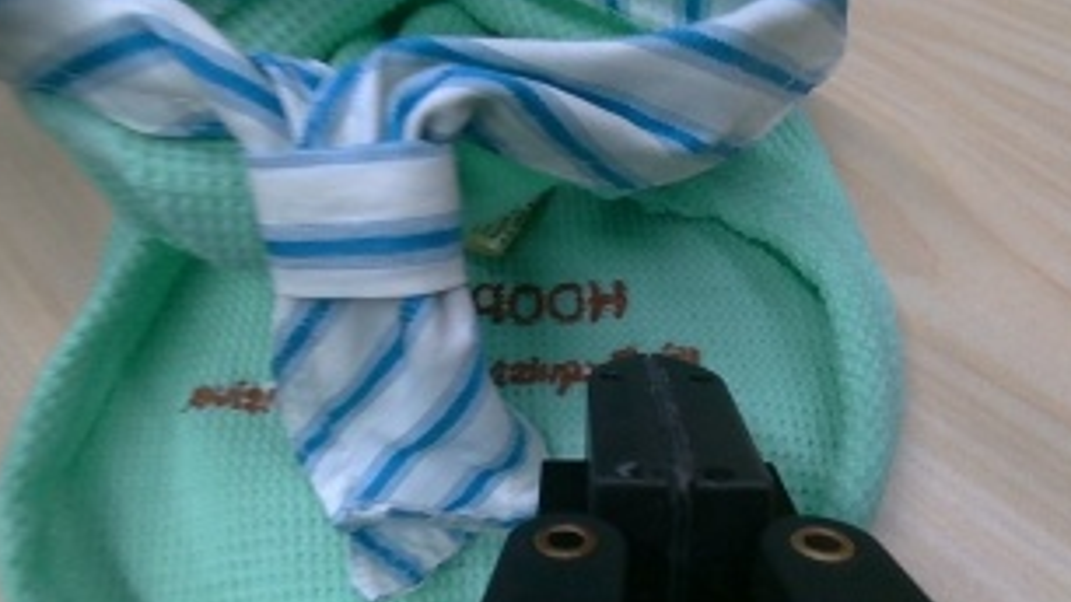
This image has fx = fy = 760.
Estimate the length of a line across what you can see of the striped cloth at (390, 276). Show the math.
Physical size: about 6.9 cm
Opposite edges: (390, 43), (390, 593)
Size in pixels = 593 - 43 = 550 px
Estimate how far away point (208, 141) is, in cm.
9.2
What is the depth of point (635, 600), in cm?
7.4
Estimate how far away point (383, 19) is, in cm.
16.3
